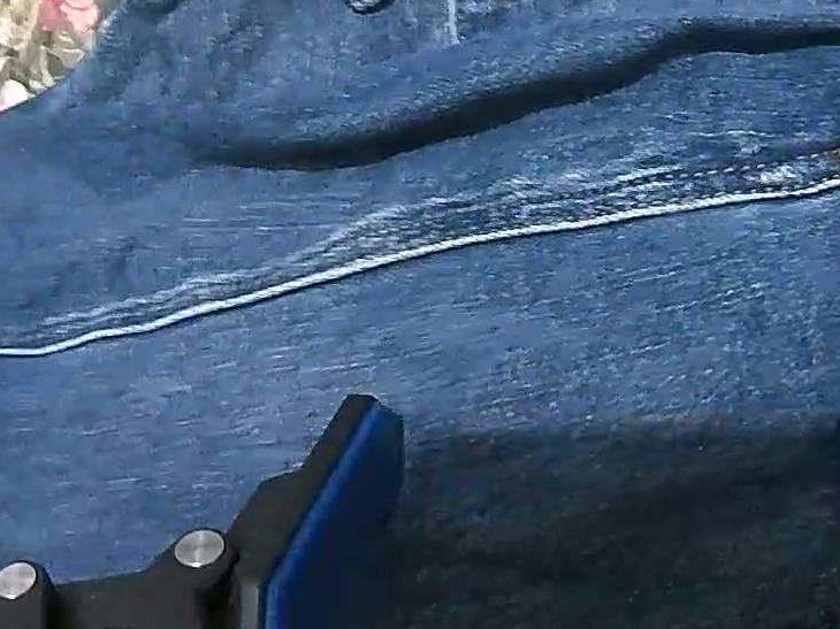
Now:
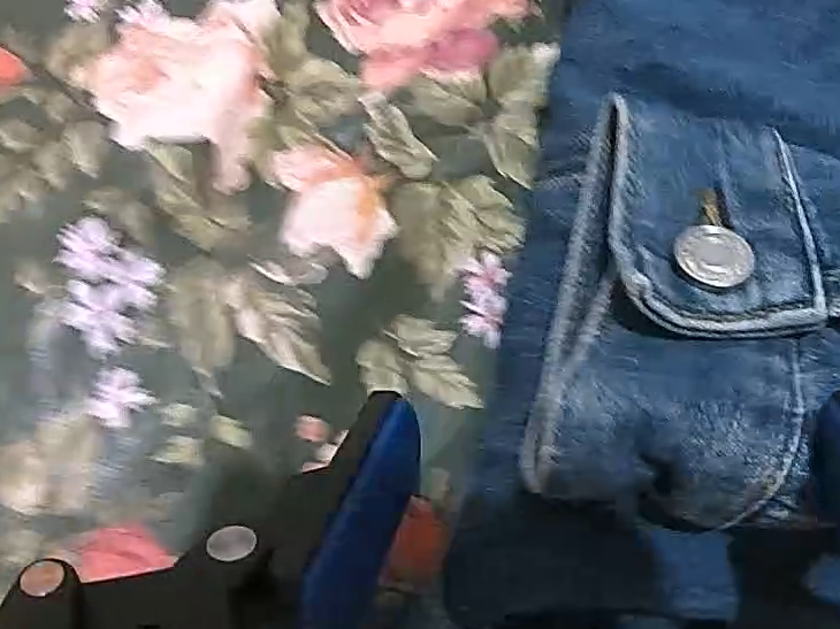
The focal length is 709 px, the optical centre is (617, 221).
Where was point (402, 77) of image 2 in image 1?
out of view
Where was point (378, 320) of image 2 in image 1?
out of view
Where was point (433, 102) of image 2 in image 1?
out of view
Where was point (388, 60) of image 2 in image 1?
out of view
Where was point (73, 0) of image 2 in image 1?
out of view
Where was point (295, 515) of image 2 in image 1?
on the gripper
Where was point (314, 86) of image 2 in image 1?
out of view
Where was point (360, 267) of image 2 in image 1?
out of view
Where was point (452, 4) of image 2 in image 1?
out of view
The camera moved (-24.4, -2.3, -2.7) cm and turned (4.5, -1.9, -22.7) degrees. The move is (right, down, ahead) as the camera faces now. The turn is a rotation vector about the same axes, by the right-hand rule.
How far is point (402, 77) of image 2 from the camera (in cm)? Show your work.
Match in image 1: out of view, so can't triangulate
Depth ≈ 19.3 cm
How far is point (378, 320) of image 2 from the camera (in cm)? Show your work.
Match in image 1: out of view, so can't triangulate
Depth ≈ 16.1 cm
